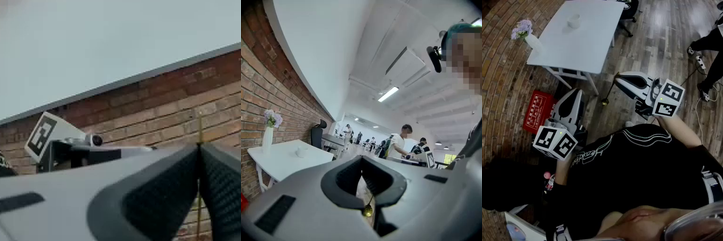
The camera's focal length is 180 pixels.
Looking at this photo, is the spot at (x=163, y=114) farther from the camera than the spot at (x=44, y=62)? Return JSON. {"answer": false}
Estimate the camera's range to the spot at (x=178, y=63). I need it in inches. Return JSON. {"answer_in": 28.9}
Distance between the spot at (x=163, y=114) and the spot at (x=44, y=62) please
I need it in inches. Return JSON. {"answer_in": 31.8}
